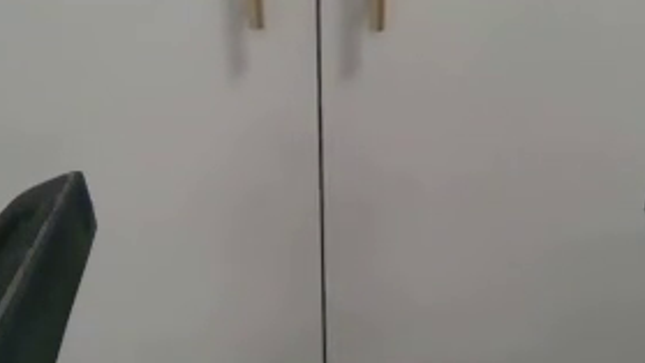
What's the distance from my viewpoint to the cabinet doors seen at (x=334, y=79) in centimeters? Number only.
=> 57.4
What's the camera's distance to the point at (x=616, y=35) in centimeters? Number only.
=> 54.7
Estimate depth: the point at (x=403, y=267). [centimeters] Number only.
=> 66.4
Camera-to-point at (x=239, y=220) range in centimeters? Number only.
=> 64.6
